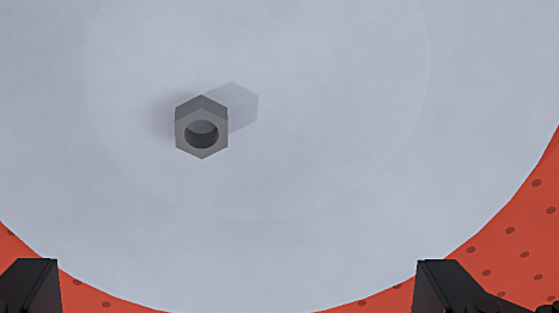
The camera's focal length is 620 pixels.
Operator: Find the distance between the plate @ [309, 83] and the camera.
Robot: Looks like 22.8 cm.
Operator: How far do you reckon the nut @ [195, 140] is from the plate @ [309, 83]?
Robot: I'd say 4.7 cm.
Operator: Is the surface at [202, 24] farther from the camera than the surface at [417, 140], or is it the other way around?
Robot: The surface at [417, 140] sits farther back.
Operator: Taking depth into account, what's the distance between the surface at [2, 240] and the surface at [32, 45]?
Robot: Around 10.1 cm, point to point.
Operator: Estimate the camera's range to the nut @ [195, 140].
Robot: About 23.1 cm.
Operator: quick check: the surface at [160, 149] or the surface at [32, 45] closer to cam?
Robot: The surface at [32, 45] is the nearer one.
